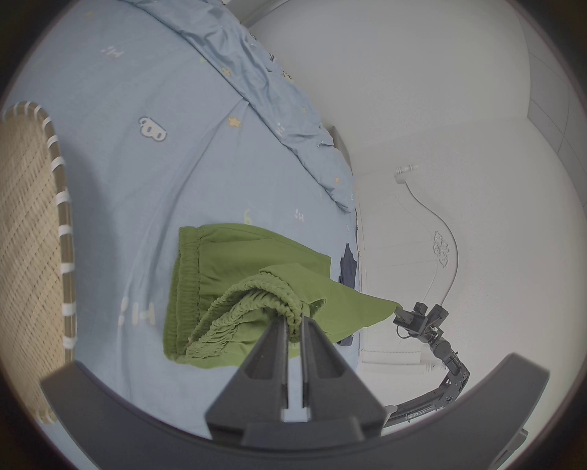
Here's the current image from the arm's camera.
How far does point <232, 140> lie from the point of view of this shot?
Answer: 29.8 cm
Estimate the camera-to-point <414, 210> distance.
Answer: 94.5 cm
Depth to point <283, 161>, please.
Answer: 45.2 cm
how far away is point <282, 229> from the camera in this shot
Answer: 39.1 cm
